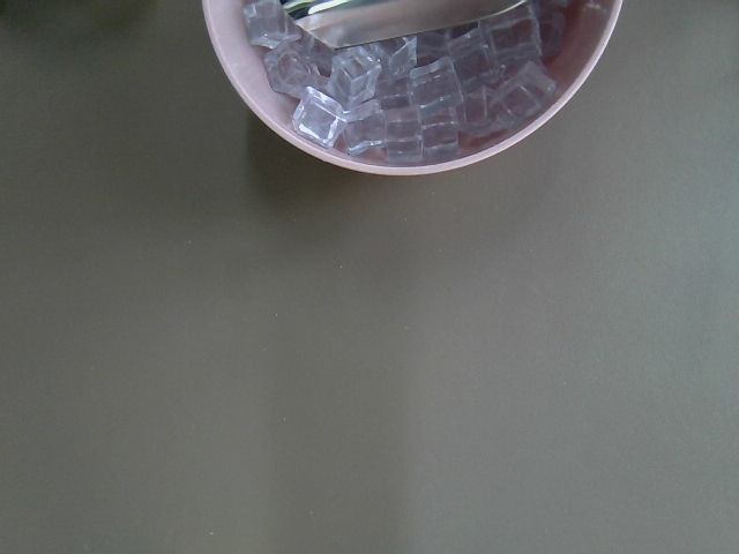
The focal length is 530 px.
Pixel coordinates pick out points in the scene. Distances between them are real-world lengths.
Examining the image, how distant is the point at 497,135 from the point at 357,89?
79mm

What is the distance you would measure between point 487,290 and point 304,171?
14.2cm

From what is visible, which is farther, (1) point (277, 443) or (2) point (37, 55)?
(2) point (37, 55)

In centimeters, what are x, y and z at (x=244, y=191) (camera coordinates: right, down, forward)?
(-8.5, -5.6, 35.7)

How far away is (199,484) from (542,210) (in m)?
0.290

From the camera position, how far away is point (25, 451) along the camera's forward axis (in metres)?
0.383

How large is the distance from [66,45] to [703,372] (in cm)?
47.2

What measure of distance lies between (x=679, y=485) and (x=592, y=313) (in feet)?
0.374

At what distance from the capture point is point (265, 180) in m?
0.355

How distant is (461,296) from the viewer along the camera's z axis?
13.25 inches

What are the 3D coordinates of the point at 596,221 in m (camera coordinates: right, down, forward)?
(0.137, -0.033, 0.325)

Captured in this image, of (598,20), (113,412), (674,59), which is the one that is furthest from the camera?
(113,412)

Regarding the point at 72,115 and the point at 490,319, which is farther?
the point at 72,115

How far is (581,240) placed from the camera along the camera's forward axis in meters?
0.326

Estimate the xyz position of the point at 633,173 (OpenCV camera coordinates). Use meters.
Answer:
(0.158, -0.061, 0.321)

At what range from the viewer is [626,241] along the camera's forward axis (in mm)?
322

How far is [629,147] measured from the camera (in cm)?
32.2

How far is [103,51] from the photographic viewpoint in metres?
0.372

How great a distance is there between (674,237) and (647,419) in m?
0.111

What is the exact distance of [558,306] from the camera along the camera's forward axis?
0.328m

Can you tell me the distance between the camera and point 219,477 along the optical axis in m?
0.361

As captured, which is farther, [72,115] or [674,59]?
[72,115]

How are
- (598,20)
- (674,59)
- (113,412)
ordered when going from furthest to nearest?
1. (113,412)
2. (674,59)
3. (598,20)
